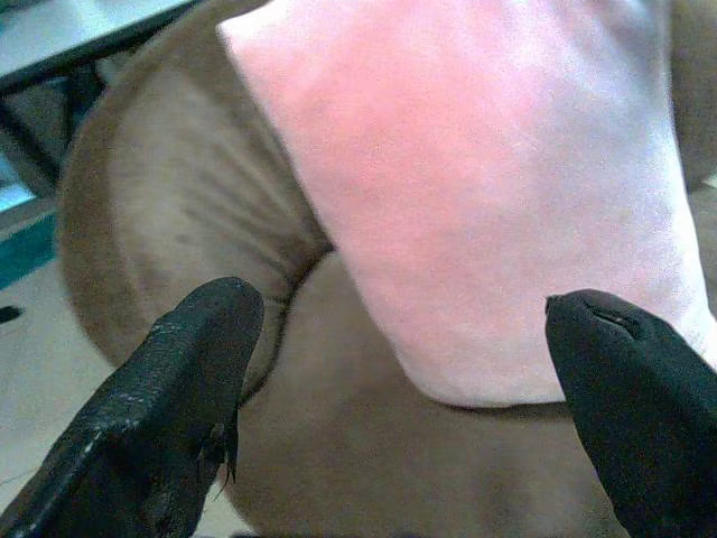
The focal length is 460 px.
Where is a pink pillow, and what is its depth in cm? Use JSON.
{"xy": [482, 148], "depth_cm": 28.6}
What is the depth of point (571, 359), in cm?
9.1
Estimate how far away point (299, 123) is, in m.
0.329
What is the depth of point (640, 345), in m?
0.072
